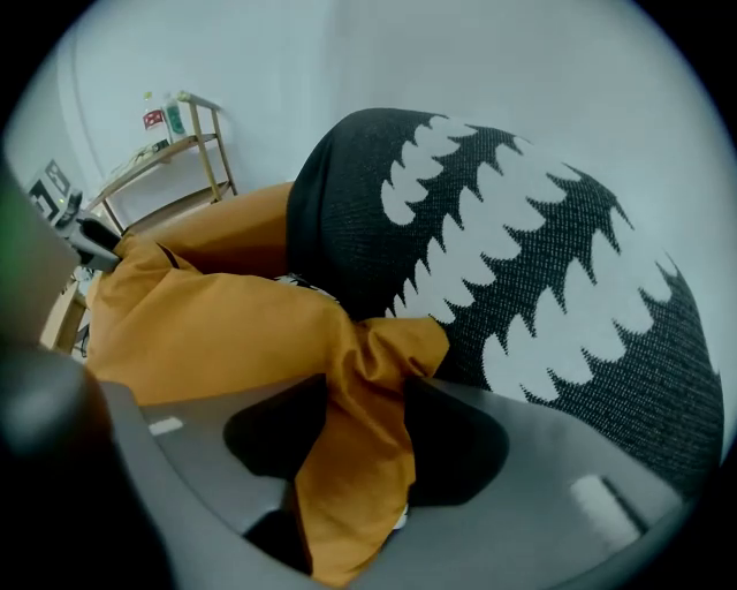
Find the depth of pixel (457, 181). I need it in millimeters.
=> 81 mm
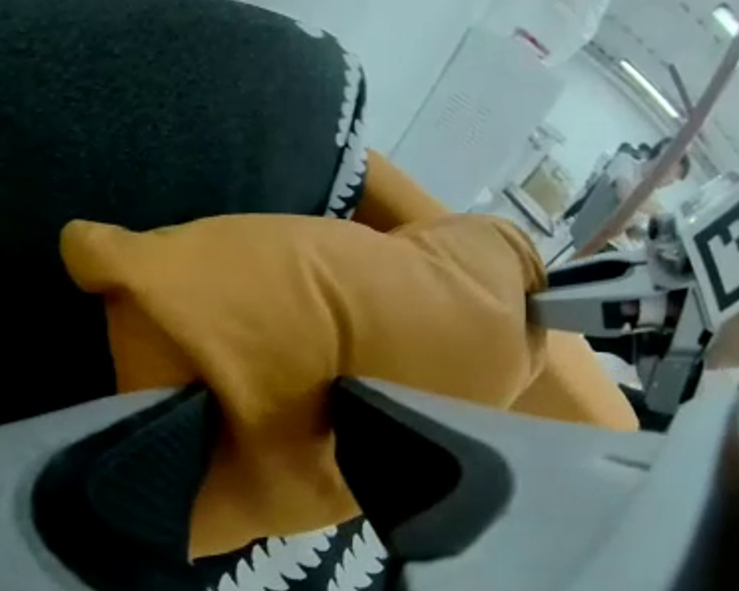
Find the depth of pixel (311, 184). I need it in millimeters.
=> 310 mm
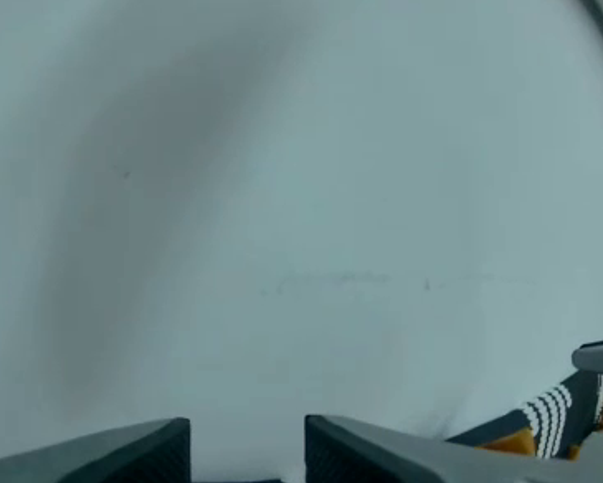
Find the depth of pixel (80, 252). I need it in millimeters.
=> 183 mm
